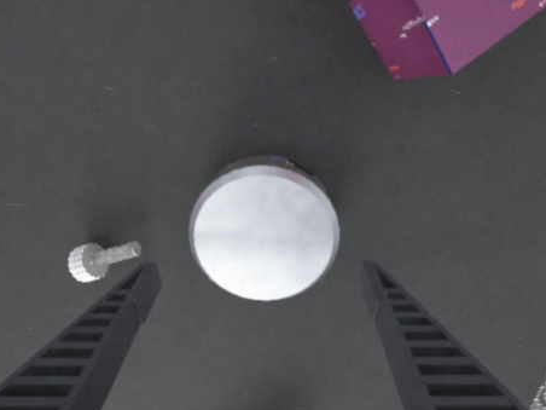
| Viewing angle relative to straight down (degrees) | 21 degrees |
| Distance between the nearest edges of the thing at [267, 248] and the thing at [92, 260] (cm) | 4.3 centimeters |
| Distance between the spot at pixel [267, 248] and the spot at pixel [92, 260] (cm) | 11.8 centimeters |
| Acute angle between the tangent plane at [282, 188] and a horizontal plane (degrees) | 0 degrees |
